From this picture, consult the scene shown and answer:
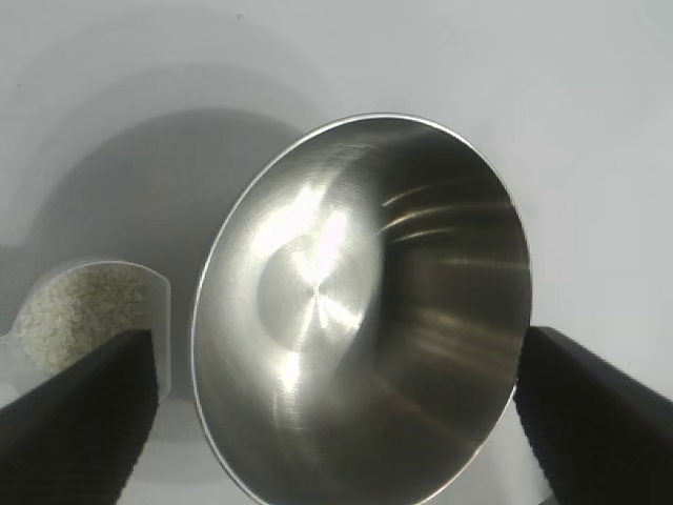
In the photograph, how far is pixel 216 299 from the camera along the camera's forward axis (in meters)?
0.323

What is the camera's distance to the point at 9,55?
0.913ft

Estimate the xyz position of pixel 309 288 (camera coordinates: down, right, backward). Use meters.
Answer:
(0.032, -0.021, -0.347)

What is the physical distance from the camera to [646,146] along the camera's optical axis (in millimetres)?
501

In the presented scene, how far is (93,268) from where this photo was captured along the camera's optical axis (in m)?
0.277

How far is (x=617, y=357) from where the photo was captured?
0.495m

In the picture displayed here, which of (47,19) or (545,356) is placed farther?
(47,19)

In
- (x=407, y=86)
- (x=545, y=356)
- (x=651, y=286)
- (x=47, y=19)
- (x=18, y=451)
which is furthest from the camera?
(x=651, y=286)

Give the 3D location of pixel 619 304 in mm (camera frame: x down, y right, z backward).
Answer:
(60, 249, -493)

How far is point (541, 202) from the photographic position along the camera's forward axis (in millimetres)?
440

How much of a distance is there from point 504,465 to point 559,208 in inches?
8.37

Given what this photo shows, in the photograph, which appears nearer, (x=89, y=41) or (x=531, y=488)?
(x=89, y=41)

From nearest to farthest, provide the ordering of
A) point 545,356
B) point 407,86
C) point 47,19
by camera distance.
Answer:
1. point 545,356
2. point 47,19
3. point 407,86

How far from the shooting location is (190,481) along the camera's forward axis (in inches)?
12.94

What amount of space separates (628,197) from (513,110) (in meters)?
0.152

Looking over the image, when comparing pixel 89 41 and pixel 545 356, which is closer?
pixel 545 356

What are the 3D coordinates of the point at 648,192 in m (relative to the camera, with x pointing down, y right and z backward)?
(-0.043, 0.280, -0.503)

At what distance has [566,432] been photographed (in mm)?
98

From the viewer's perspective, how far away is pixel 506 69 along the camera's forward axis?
42.3 centimetres

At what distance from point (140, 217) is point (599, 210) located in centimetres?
37.4

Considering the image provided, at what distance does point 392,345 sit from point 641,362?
0.299m

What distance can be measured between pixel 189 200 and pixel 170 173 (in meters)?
0.019
